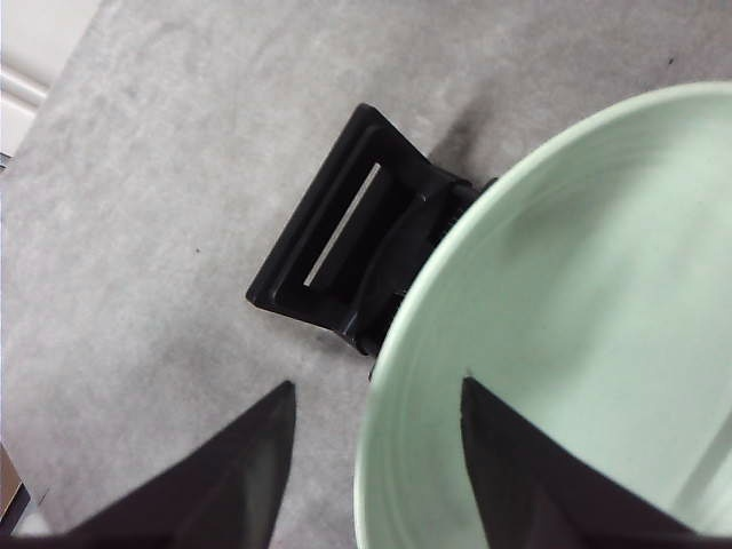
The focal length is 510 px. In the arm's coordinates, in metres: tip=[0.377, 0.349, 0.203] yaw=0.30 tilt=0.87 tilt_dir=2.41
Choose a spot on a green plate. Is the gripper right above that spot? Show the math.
Green plate: pixel (575, 292)
Going straight down, the gripper lands at: (391, 399)
Offset right in the image ≈ 0.037 m
Offset up in the image ≈ 0.037 m
Image right, in the arm's axes = (cos(yaw), sin(yaw)) = (cos(0.30), sin(0.30)) = (0.955, 0.296)
Image up, in the arm's axes = (-sin(yaw), cos(yaw)) = (-0.296, 0.955)
Move = offset right × image right + offset up × image up = 0.037 × (0.955, 0.296) + 0.037 × (-0.296, 0.955) = (0.024, 0.046) m
Target = tip + move = (0.377, 0.349) + (0.024, 0.046) = (0.401, 0.395) m
Distance to move = √(0.024² + 0.046²) = 0.052 m
Lined up (within 0.02 m)? 0.052 ≥ 0.02, so no
